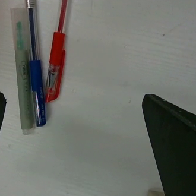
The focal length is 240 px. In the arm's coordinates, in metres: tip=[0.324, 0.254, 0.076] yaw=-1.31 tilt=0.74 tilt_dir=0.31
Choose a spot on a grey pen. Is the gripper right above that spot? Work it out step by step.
Grey pen: at (22, 73)
Going straight down, the gripper lands at: (77, 79)
Offset right in the picture ≈ -0.051 m
Offset up in the picture ≈ 0.006 m
Picture right, in the arm's axes = (cos(yaw), sin(yaw)) = (cos(-1.31), sin(-1.31)) = (0.258, -0.966)
Picture up, in the arm's axes = (-sin(yaw), cos(yaw)) = (0.966, 0.258)
Move = offset right * picture right + offset up * picture up = -0.051 * (0.258, -0.966) + 0.006 * (0.966, 0.258) = (-0.007, 0.051) m
New position = tip + move = (0.324, 0.254) + (-0.007, 0.051) = (0.317, 0.305) m
Length of the move = sqrt((-0.007)^2 + 0.051^2) = 0.051 m
Lined up (within 0.02 m)? 0.051 >= 0.02, so no
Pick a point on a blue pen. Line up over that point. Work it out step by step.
Blue pen: at (33, 49)
Going straight down, the gripper lands at: (77, 79)
Offset right in the picture ≈ -0.041 m
Offset up in the picture ≈ 0.029 m
Picture right, in the arm's axes = (cos(yaw), sin(yaw)) = (cos(-1.31), sin(-1.31)) = (0.258, -0.966)
Picture up, in the arm's axes = (-sin(yaw), cos(yaw)) = (0.966, 0.258)
Move = offset right * picture right + offset up * picture up = -0.041 * (0.258, -0.966) + 0.029 * (0.966, 0.258) = (0.017, 0.047) m
New position = tip + move = (0.324, 0.254) + (0.017, 0.047) = (0.341, 0.301) m
Length of the move = sqrt(0.017^2 + 0.047^2) = 0.050 m
Lined up to begin with (within 0.02 m)? 0.050 >= 0.02, so no
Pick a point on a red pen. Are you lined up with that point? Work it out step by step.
Red pen: at (59, 25)
Going straight down, the gripper lands at: (77, 79)
Offset right in the picture ≈ -0.016 m
Offset up in the picture ≈ 0.050 m
Picture right, in the arm's axes = (cos(yaw), sin(yaw)) = (cos(-1.31), sin(-1.31)) = (0.258, -0.966)
Picture up, in the arm's axes = (-sin(yaw), cos(yaw)) = (0.966, 0.258)
Move = offset right * picture right + offset up * picture up = -0.016 * (0.258, -0.966) + 0.050 * (0.966, 0.258) = (0.044, 0.028) m
New position = tip + move = (0.324, 0.254) + (0.044, 0.028) = (0.368, 0.282) m
Length of the move = sqrt(0.044^2 + 0.028^2) = 0.052 m
Lined up (within 0.02 m)? 0.052 >= 0.02, so no
